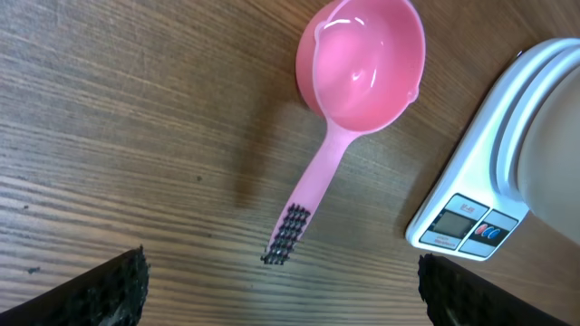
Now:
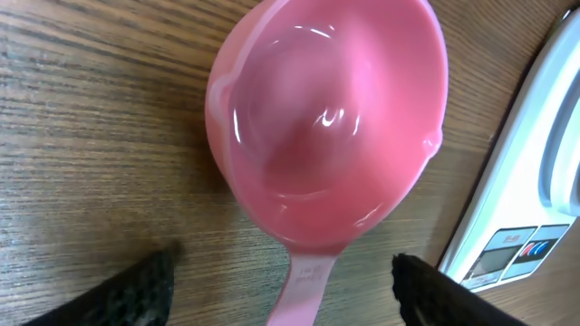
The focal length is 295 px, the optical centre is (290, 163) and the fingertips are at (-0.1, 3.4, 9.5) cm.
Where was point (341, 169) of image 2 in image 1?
[358, 107]
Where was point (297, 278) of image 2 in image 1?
[327, 146]
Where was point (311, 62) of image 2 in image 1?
[352, 40]
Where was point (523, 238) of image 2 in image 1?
[477, 214]
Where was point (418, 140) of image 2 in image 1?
[405, 92]
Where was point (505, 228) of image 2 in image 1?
[461, 194]
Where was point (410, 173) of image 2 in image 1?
[399, 109]
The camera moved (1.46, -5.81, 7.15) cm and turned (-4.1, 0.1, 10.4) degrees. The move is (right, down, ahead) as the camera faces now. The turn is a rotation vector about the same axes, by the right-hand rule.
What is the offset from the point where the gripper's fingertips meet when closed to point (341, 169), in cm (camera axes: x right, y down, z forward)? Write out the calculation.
Match in image 1: (358, 107)
Lens distortion: small
With the camera's turn undone = (358, 107) rotated by (4.1, -0.1, -10.4) degrees = (345, 73)
Disparity in y = 73 − 169 = -96 px
Pixels from centre = 73 − 163 = -90 px
Depth = (focal length × move down − pixels from centre × move ahead) / disparity = (295 × (-5.81) − (-90) × 7.15) / (-96) = (-1713.95 − (-643.5)) / (-96) = -1070.45 / (-96) = 11.2 cm
Right of the camera = (x − centre x) × depth / focal length = (341 − 290) × 11.2 / 295 = 1.9 cm
Down from the camera = (y − centre y) × depth / focal length = (169 − 163) × 11.2 / 295 = 0.2 cm
Offset = (right, down, depth) − fingertips = (1.9, 0.2, 11.2) − (-0.1, 3.4, 9.5) = (2.0, -3.2, 1.7) cm
Between the fingers? no
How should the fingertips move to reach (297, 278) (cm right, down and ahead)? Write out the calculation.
Match in image 1: (327, 146)
Lens distortion: small
With the camera's turn undone = (327, 146) rotated by (4.1, -0.1, -10.4) degrees = (321, 118)
Disparity in y = 118 − 278 = -160 px
Pixels from centre = 118 − 163 = -45 px
Depth = (focal length × move down − pixels from centre × move ahead) / disparity = (295 × (-5.81) − (-45) × 7.15) / (-160) = (-1713.95 − (-321.75)) / (-160) = -1392.2 / (-160) = 8.7 cm
Right of the camera = (x − centre x) × depth / focal length = (297 − 290) × 8.7 / 295 = 0.2 cm
Down from the camera = (y − centre y) × depth / focal length = (278 − 163) × 8.7 / 295 = 3.4 cm
Offset = (right, down, depth) − fingertips = (0.2, 3.4, 8.7) − (-0.1, 3.4, 9.5) = (0.3, 0.0, -0.8) cm
Between the fingers? yes
